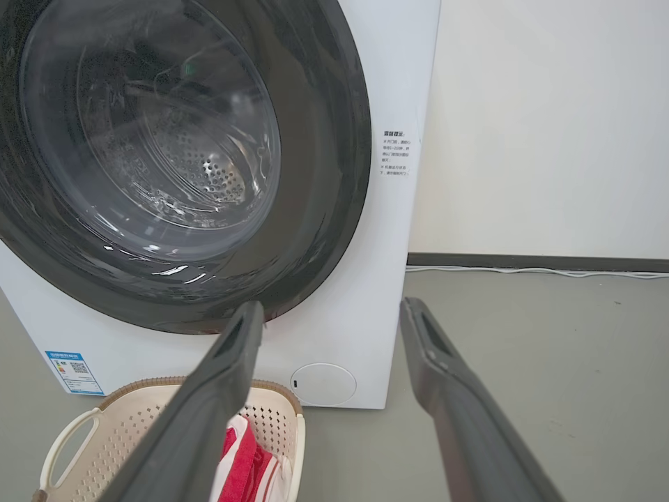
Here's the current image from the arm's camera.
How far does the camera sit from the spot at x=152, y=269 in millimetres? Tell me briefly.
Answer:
The camera sees the spot at x=152, y=269 at a depth of 434 mm.
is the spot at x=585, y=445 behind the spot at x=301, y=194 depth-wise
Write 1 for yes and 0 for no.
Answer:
1
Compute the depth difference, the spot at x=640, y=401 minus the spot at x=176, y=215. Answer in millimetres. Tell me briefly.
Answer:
Relative to the spot at x=176, y=215, the spot at x=640, y=401 is further back by 195 mm.
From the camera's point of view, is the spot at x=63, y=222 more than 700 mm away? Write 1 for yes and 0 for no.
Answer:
0
